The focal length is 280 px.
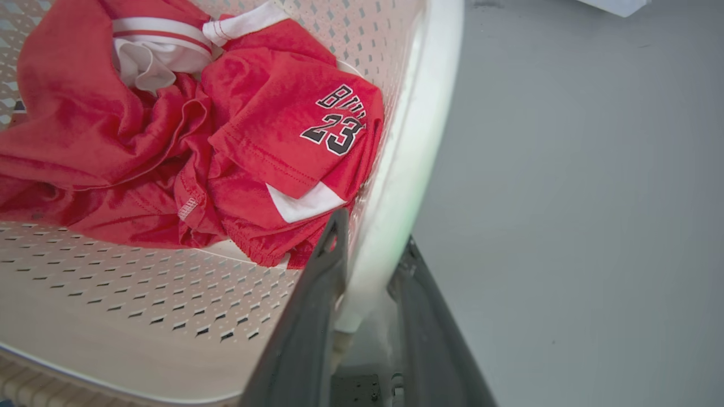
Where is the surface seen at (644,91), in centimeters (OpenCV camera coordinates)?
(40.2, -15.6, 37.6)

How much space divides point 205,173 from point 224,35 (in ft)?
0.431

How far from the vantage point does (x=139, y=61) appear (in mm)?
216

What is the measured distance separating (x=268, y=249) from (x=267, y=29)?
0.189m

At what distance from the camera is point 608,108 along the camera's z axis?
374mm

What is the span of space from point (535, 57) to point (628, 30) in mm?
143

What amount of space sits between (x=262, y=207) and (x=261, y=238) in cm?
2.5

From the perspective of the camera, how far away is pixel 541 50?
1.261ft

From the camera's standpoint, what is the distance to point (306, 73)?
22.3cm

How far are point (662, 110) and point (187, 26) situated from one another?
59.2 centimetres

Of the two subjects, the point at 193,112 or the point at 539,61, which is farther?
the point at 539,61

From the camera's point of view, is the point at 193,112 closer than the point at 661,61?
Yes

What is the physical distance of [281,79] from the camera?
0.216m

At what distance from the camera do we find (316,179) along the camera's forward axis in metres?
0.203

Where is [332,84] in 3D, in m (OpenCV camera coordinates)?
(-0.022, -0.094, 0.224)

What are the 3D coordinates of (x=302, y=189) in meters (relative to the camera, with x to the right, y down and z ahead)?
(-0.042, -0.009, 0.204)

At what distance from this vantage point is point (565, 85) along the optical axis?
1.241 feet

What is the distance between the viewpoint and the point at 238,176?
0.217 meters

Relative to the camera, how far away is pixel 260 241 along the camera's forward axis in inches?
8.46

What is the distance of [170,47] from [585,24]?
51.6cm
